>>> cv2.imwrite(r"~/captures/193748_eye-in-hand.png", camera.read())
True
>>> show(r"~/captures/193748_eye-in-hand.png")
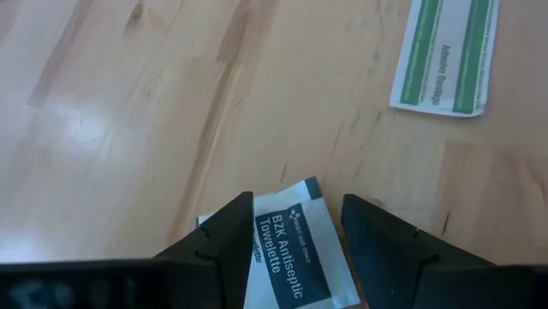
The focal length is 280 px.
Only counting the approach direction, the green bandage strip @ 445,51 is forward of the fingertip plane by 0.015 m.
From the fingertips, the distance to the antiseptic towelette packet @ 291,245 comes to 0.017 m.
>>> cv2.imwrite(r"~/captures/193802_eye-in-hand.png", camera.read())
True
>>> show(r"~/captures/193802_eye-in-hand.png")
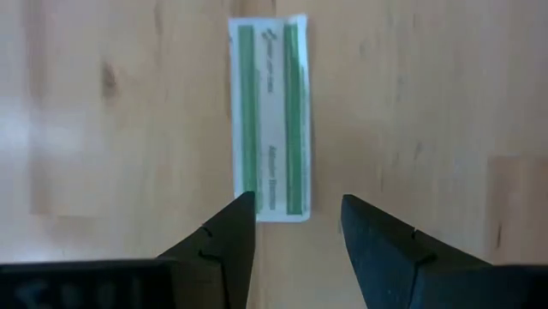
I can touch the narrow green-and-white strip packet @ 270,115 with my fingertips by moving 0.013 m to the left, 0.030 m up and 0.028 m forward.
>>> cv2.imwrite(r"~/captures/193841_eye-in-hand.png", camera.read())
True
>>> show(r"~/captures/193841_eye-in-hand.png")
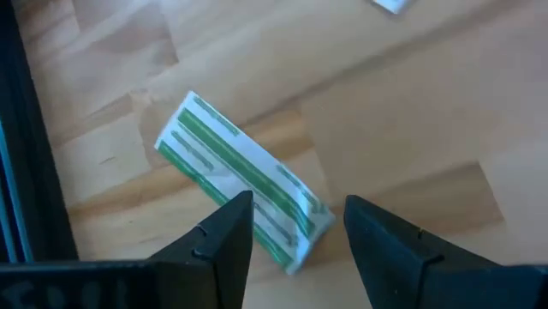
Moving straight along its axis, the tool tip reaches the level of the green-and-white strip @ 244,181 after 0.013 m.
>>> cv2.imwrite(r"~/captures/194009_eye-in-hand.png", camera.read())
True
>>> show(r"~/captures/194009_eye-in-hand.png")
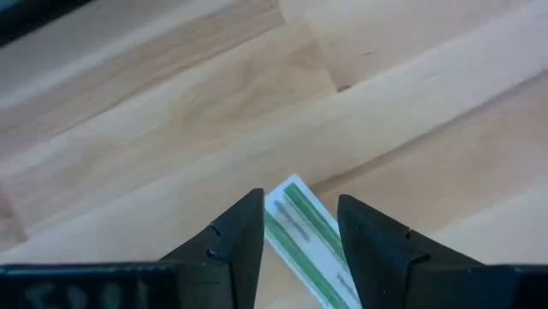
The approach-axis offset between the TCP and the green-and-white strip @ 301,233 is 0.029 m.
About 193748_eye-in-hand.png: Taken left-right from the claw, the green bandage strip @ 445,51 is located 0.054 m to the right.
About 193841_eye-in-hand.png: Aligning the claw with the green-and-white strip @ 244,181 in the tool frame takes 0.024 m to the left and 0.004 m up.
